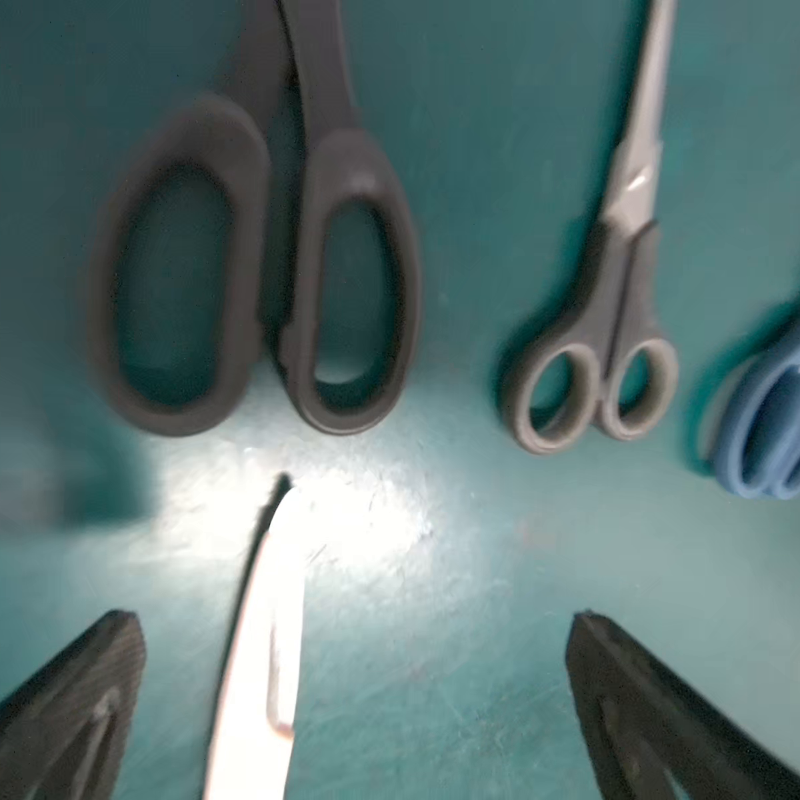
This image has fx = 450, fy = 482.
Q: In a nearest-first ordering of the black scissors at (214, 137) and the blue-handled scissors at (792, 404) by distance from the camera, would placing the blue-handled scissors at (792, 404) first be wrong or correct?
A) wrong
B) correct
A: A
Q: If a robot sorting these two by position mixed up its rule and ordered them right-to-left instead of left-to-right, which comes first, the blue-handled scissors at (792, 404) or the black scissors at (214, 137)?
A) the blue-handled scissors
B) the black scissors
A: A
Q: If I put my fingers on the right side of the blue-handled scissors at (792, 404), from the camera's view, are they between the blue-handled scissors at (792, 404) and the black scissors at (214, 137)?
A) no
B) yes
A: A
